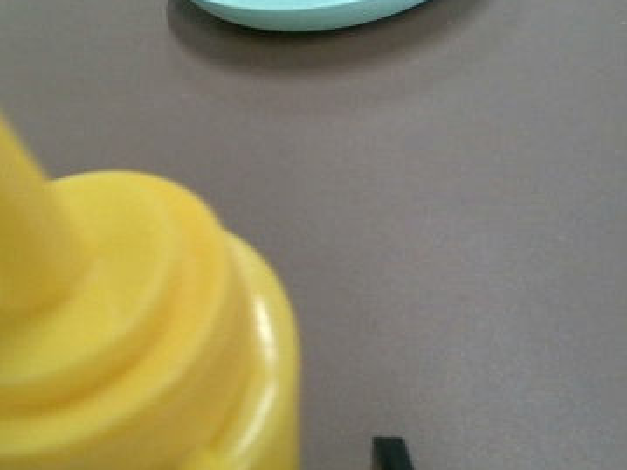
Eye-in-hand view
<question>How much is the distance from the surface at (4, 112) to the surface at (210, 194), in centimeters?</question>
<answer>14.8 cm</answer>
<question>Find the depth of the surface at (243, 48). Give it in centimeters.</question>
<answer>35.6 cm</answer>
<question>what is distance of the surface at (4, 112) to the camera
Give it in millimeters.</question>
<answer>358 mm</answer>
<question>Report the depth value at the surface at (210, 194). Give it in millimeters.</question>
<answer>289 mm</answer>
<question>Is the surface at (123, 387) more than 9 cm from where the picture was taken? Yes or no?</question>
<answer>no</answer>
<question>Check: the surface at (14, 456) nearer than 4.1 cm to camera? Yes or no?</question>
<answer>no</answer>
